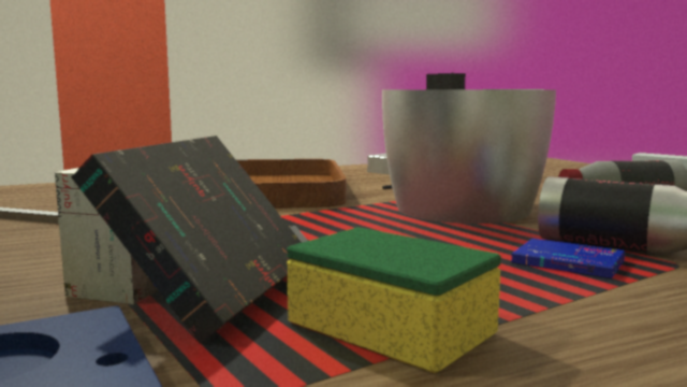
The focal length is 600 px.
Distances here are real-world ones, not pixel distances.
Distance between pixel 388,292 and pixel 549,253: 0.188 meters
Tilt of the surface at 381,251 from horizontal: 0°
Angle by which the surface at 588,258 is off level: 1°
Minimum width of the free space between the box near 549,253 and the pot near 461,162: 0.079 meters
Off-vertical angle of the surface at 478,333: 0°
